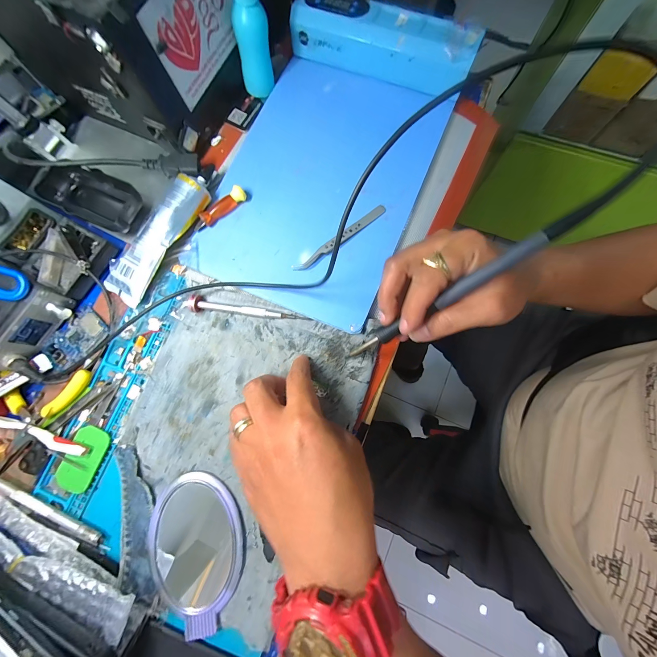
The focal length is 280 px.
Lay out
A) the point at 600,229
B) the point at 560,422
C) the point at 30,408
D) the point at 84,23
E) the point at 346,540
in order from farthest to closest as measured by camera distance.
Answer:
1. the point at 600,229
2. the point at 560,422
3. the point at 30,408
4. the point at 84,23
5. the point at 346,540

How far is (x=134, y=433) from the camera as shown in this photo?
0.267m

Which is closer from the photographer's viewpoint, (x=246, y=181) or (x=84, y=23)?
(x=84, y=23)

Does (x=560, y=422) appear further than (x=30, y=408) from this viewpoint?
Yes

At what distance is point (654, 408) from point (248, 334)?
0.371m

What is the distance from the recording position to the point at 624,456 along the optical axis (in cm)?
25.1

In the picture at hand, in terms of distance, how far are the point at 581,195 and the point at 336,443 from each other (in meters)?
1.091

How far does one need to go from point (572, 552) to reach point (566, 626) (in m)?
0.229

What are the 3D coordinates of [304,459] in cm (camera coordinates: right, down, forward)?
(-1.6, 8.5, 17.8)

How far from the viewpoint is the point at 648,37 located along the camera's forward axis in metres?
0.505

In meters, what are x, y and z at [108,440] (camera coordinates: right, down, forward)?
(-0.211, 0.107, 0.264)

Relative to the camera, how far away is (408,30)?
0.293 metres

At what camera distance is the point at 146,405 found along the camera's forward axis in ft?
0.888

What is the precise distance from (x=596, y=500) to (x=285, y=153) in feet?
1.596

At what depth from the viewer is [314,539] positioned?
16.0 centimetres

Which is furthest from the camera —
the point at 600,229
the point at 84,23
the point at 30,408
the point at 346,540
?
the point at 600,229

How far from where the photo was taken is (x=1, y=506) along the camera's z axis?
0.816 feet

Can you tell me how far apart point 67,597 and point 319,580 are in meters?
0.215

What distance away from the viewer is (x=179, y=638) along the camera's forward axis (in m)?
0.228

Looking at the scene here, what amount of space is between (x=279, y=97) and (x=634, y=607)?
576 millimetres

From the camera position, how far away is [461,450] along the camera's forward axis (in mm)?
493

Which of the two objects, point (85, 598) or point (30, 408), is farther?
point (30, 408)

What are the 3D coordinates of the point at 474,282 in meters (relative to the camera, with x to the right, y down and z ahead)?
(0.109, -0.034, 0.205)
